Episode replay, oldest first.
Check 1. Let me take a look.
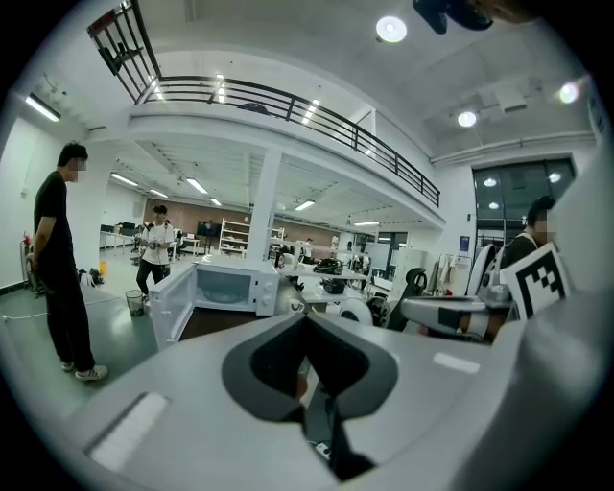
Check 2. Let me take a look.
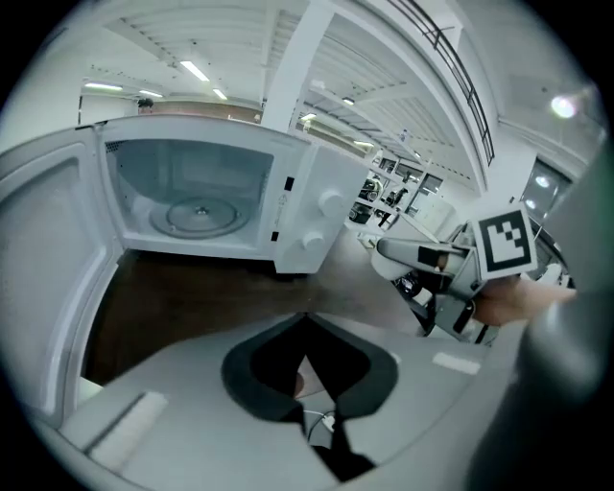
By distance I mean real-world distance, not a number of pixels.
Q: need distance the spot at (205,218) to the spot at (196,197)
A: Approximately 0.12 m
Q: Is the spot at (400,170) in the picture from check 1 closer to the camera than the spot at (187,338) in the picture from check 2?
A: No
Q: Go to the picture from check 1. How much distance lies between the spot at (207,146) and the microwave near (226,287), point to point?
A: Approximately 2.65 m
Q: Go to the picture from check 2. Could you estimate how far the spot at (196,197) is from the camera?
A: Approximately 0.34 m
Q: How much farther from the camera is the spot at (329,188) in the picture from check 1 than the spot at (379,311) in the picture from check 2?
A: 2.90 m
